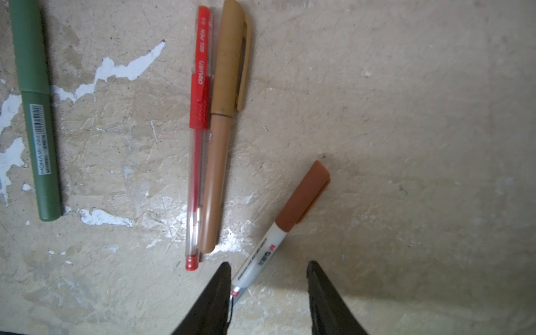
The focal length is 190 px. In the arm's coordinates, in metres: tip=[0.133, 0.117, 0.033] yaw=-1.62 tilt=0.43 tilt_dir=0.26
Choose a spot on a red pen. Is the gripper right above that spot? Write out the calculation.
Red pen: at (203, 31)
Where the gripper would land: (269, 255)
Error right in the picture: about -0.035 m
Error up in the picture: about 0.118 m
Picture right, in the arm's axes = (cos(yaw), sin(yaw)) = (cos(-1.62), sin(-1.62)) = (-0.049, -0.999)
Picture up, in the arm's axes = (-sin(yaw), cos(yaw)) = (0.999, -0.049)
Move = error right * picture right + error up * picture up = -0.035 * (-0.049, -0.999) + 0.118 * (0.999, -0.049) = (0.120, 0.029) m
Target = tip + move = (0.133, 0.117) + (0.120, 0.029) = (0.253, 0.146) m
Distance to move = sqrt(0.120^2 + 0.029^2) = 0.123 m
Lined up (within 0.02 m)? 0.123 >= 0.02, so no
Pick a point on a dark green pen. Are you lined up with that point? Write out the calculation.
Dark green pen: at (47, 176)
Where the gripper would land: (269, 255)
Error right in the picture: about -0.148 m
Error up in the picture: about 0.042 m
Picture right, in the arm's axes = (cos(yaw), sin(yaw)) = (cos(-1.62), sin(-1.62)) = (-0.049, -0.999)
Picture up, in the arm's axes = (-sin(yaw), cos(yaw)) = (0.999, -0.049)
Move = error right * picture right + error up * picture up = -0.148 * (-0.049, -0.999) + 0.042 * (0.999, -0.049) = (0.049, 0.146) m
Target = tip + move = (0.133, 0.117) + (0.049, 0.146) = (0.182, 0.263) m
Distance to move = sqrt(0.049^2 + 0.146^2) = 0.154 m
Lined up (within 0.02 m)? 0.154 >= 0.02, so no
